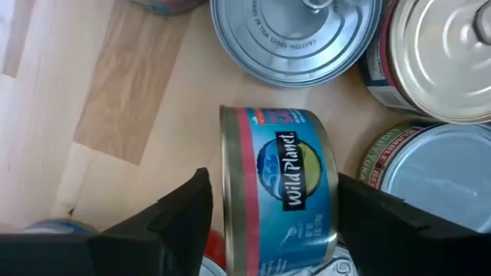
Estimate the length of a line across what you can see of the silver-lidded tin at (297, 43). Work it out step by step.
True size ~ 7.6 cm
Endpoints: (222, 43), (367, 43)
Size in pixels = 367 - 222 = 145 px
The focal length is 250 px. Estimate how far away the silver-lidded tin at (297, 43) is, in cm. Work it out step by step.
Depth = focal length * true size / size in pixels = 250 * 7.6 / 145 = 13.1 cm
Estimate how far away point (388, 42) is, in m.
0.125
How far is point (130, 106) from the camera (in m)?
0.164
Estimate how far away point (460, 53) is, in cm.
12.6
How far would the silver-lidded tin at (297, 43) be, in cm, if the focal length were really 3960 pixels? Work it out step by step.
Depth = focal length * true size / size in pixels = 3960 * 7.6 / 145 = 207.6 cm
